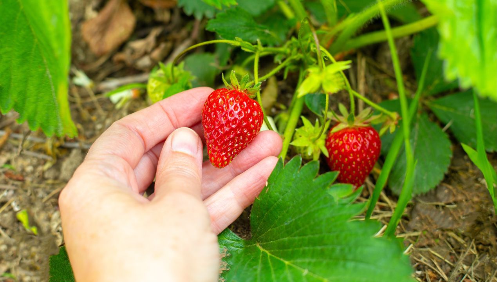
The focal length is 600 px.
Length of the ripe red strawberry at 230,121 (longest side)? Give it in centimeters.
3.9
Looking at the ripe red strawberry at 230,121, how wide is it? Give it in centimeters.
2.4
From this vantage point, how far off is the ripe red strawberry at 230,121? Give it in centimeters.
24.1
